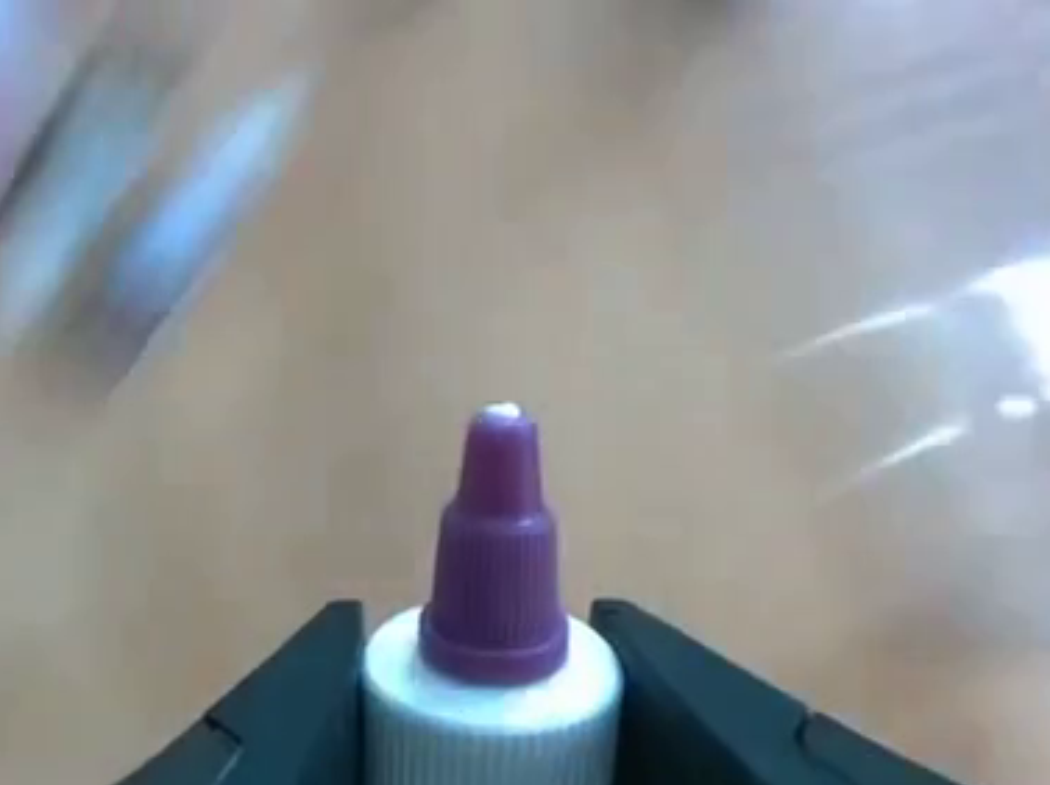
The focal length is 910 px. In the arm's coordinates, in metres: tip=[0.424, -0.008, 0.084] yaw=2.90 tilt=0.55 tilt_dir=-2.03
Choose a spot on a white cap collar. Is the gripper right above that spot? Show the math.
White cap collar: at (494, 708)
Spot straight below the gripper: (500, 654)
Offset right in the image ≈ -0.007 m
Offset up in the image ≈ -0.006 m
Image right, in the arm's axes = (cos(yaw), sin(yaw)) = (cos(2.90), sin(2.90)) = (-0.971, 0.239)
Image up, in the arm's axes = (-sin(yaw), cos(yaw)) = (-0.239, -0.971)
Move = offset right × image right + offset up × image up = -0.007 × (-0.971, 0.239) + (-0.006) × (-0.239, -0.971) = (0.008, 0.004) m
New position = tip + move = (0.424, -0.008) + (0.008, 0.004) = (0.432, -0.004) m
Distance to move = √(0.008² + 0.004²) = 0.009 m
Lined up (within 0.02 m)? 0.009 < 0.02, so yes
